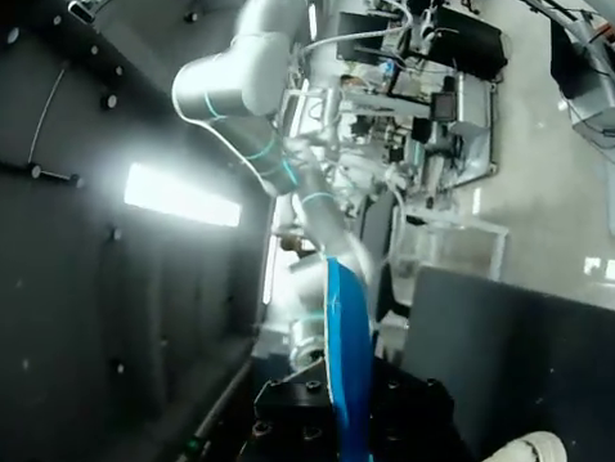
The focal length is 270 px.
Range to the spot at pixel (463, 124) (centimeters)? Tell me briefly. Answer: Seen from the camera, the spot at pixel (463, 124) lies at a depth of 150.3 centimeters.
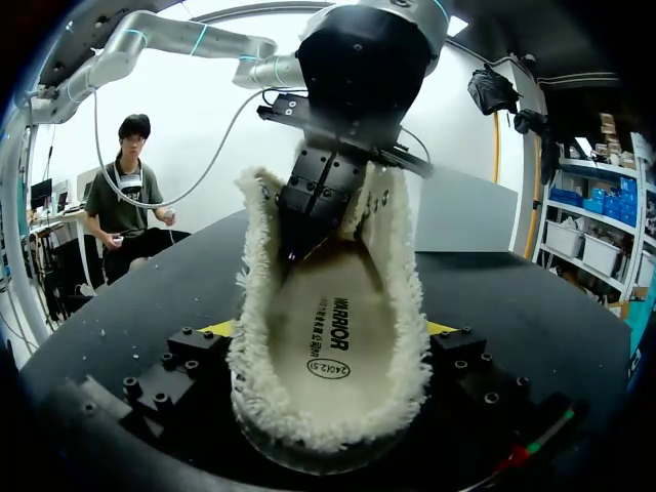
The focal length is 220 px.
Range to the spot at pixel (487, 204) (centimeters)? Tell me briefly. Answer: Seen from the camera, the spot at pixel (487, 204) lies at a depth of 32.2 centimeters.
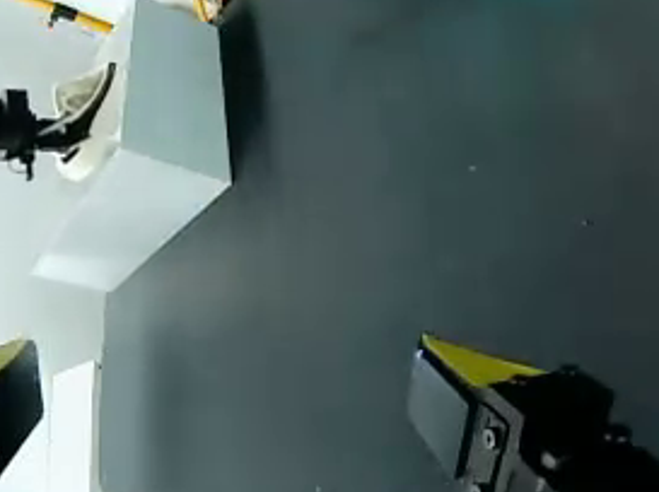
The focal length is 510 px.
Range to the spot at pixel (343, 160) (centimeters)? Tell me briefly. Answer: Seen from the camera, the spot at pixel (343, 160) lies at a depth of 44.0 centimeters.
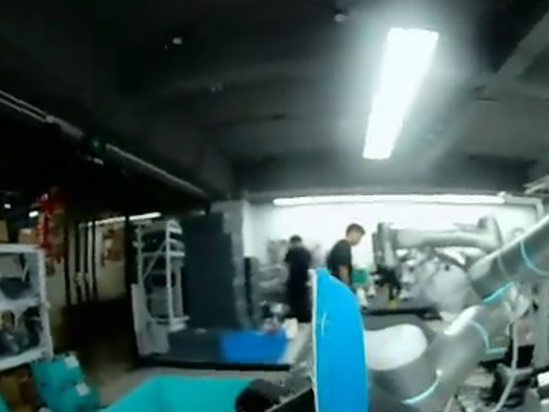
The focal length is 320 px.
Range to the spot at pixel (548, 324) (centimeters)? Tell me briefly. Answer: Seen from the camera, the spot at pixel (548, 324) lies at a depth of 140.9 centimeters.
